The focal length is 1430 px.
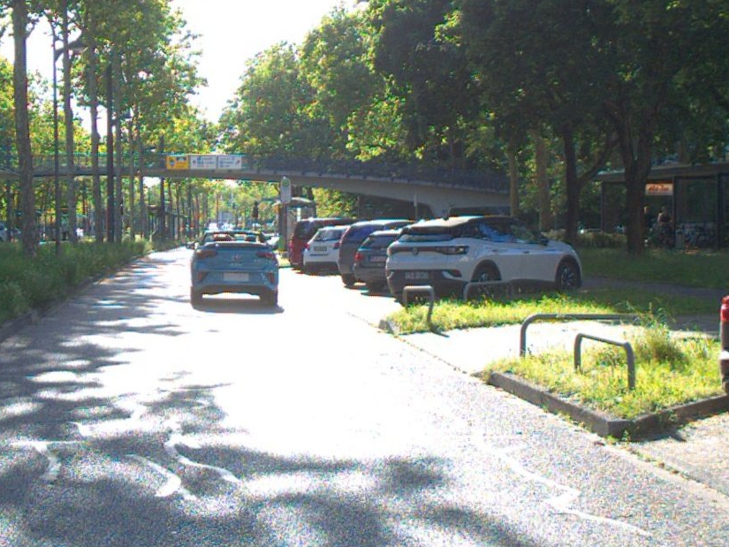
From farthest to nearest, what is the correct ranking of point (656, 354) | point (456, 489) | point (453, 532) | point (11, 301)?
point (11, 301) → point (656, 354) → point (456, 489) → point (453, 532)

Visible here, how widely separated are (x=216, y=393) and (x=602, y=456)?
4294 mm

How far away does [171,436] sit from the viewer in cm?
1042

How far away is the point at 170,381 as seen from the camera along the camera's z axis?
14.1 meters

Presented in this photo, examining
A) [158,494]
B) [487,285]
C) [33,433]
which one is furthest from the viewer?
[487,285]

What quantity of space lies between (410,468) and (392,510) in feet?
5.06

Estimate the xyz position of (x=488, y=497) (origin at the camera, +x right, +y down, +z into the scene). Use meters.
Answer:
(0.70, 1.23, 8.41)

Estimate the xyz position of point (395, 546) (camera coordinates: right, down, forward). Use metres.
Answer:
(0.15, 1.29, 7.21)

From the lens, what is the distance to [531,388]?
13.5 meters

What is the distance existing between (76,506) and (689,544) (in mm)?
3197

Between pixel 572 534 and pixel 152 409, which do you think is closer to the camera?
pixel 572 534

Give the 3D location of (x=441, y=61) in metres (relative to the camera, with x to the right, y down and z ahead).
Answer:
(2.17, -5.75, 40.88)

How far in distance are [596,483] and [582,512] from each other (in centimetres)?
103

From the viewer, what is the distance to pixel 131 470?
29.2ft

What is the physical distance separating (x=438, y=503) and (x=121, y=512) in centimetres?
179

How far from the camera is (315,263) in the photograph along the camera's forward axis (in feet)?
159

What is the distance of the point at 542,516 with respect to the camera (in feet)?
25.9

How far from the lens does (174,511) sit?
25.7ft

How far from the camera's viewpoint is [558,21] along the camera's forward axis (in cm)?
3180

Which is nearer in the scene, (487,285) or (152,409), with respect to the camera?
(152,409)

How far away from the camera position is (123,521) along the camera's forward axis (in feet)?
24.4

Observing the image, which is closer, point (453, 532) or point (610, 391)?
point (453, 532)

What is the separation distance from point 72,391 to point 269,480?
4.73 metres
